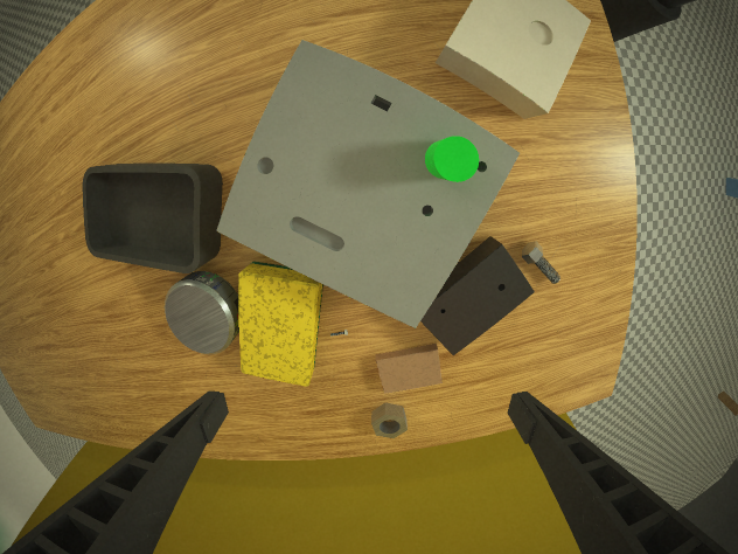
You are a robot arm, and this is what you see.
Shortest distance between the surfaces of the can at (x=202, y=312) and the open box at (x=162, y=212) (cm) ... 1 cm
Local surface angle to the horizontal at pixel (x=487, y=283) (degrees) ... 0 deg
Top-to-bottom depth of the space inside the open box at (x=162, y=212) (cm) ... 4 cm
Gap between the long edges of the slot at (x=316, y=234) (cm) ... 1 cm
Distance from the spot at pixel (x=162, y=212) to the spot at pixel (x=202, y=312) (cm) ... 11 cm
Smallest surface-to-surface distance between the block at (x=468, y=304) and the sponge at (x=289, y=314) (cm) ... 9 cm
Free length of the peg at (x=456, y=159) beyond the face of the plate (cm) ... 4 cm
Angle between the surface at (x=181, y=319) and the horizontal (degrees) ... 0 deg
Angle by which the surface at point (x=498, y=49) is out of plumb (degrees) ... 90 deg
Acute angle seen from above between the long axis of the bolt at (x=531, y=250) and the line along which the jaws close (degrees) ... 39 deg
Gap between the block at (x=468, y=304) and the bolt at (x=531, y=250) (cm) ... 1 cm
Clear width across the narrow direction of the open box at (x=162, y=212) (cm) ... 8 cm
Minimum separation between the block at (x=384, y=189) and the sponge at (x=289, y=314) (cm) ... 2 cm
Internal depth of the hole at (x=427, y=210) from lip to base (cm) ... 1 cm
